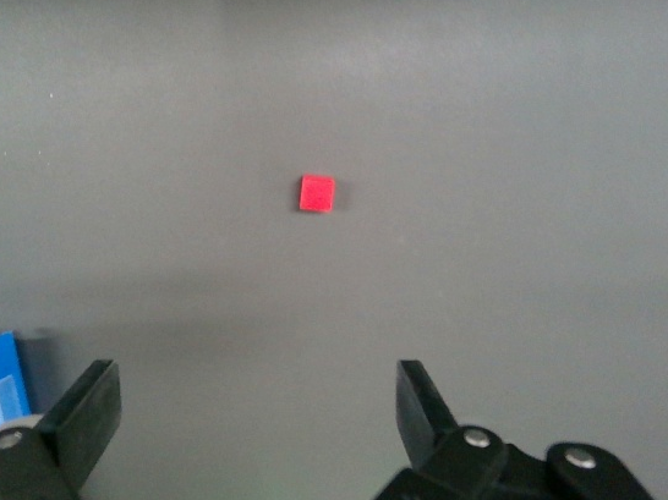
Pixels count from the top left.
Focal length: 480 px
### In which direction and by how much should the end effector translate sideways to align with the red block? Use cm.
right: 5.8 cm

### In the wrist-mounted camera's picture, how far above or below the tool's aim does the red block appear? Use cm.
up: 4.1 cm

### In gripper-forward terms, how far away is the red block from the tips? Use cm.
around 40.1 cm

